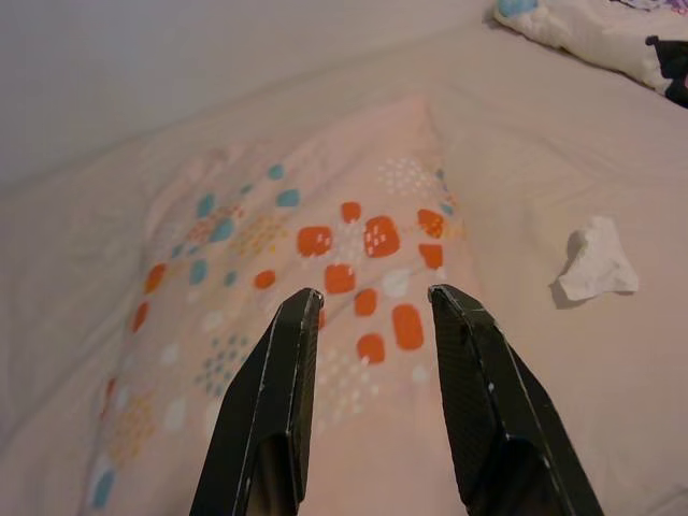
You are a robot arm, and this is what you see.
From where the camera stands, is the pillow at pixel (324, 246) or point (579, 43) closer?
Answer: the pillow at pixel (324, 246)
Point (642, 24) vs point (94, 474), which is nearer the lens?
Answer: point (94, 474)
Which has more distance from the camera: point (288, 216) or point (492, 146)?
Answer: point (492, 146)
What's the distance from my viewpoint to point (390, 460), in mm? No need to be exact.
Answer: 285 millimeters
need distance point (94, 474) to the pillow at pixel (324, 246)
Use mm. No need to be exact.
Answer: 256 millimeters
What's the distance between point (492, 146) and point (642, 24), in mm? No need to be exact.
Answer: 441 millimeters
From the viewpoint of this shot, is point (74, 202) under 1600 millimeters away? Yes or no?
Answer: yes
